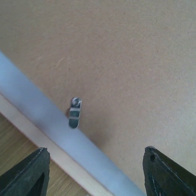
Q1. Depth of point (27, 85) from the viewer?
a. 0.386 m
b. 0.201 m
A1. b

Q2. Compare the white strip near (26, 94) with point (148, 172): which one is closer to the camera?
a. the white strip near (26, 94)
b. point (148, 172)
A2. b

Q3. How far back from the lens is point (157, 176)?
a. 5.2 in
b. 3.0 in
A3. b

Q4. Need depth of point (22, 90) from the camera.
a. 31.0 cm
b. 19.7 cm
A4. b

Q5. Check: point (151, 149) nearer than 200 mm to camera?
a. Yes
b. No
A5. a

